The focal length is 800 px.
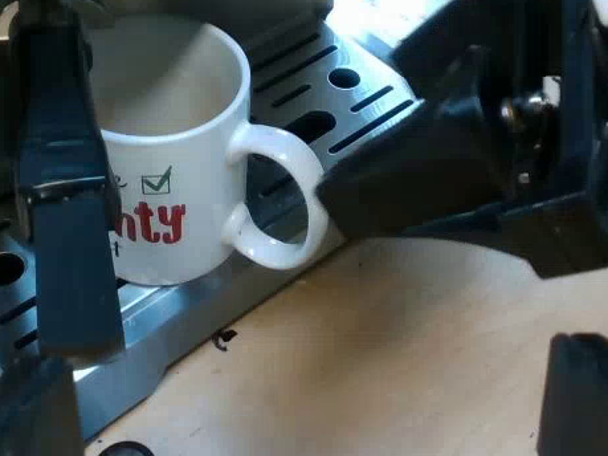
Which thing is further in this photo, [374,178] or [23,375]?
[374,178]

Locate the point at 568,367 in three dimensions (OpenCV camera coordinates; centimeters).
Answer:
(3.6, 1.9, 11.0)

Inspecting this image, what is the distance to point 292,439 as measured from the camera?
0.39 metres

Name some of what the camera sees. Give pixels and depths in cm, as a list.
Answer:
- mug [168,138]: 29.9 cm
- holder handle [62,204]: 21.5 cm

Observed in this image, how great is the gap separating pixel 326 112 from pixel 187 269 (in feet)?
0.45

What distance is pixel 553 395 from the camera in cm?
11.7

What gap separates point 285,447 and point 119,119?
171 mm

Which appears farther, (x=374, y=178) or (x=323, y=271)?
(x=323, y=271)

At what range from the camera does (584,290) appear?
1.509 feet

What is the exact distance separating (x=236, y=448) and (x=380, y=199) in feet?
0.63

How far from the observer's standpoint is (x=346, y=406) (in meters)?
0.40

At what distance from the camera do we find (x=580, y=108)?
0.566 ft

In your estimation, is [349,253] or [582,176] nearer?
[582,176]

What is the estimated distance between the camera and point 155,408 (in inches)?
15.34

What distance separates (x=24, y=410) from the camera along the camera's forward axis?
97 mm

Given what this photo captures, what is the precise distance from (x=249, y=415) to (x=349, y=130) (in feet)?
0.53

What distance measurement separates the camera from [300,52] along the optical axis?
48.4cm

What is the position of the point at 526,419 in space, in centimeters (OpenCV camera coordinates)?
(11.0, 9.5, 40.4)
